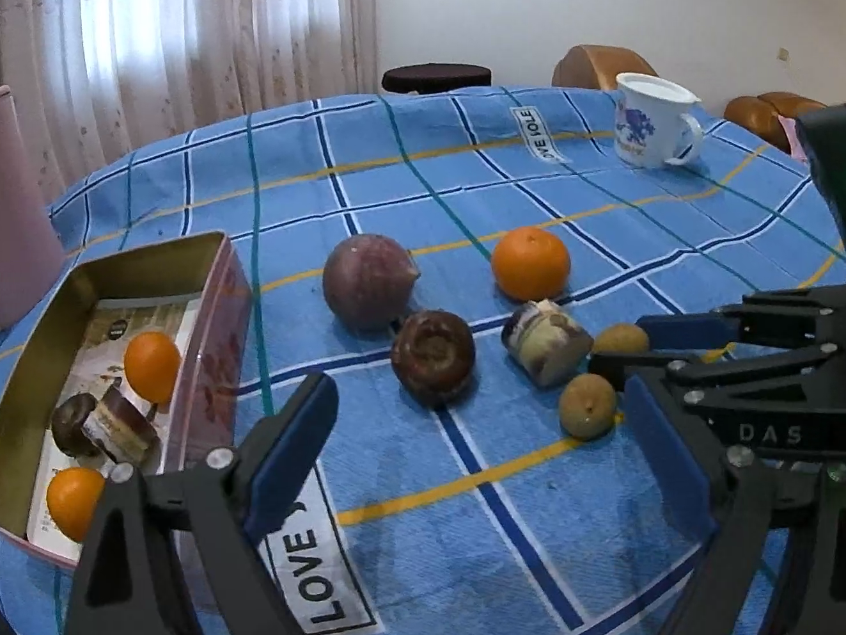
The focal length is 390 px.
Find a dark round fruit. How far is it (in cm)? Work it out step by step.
Position in the image: (432, 350)
Edges: (418, 401), (448, 312)
Span in pixels = sqrt((448 - 418)**2 + (401 - 312)**2) = 94 px
Actual span ~ 4.2 cm
Depth = focal length * actual span / span in pixels = 390 * 4.2 / 94 = 17.4 cm
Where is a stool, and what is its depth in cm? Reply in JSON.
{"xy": [428, 78], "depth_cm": 185.1}
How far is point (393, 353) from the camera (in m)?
0.168
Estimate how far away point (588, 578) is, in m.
0.104
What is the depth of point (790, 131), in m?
1.710
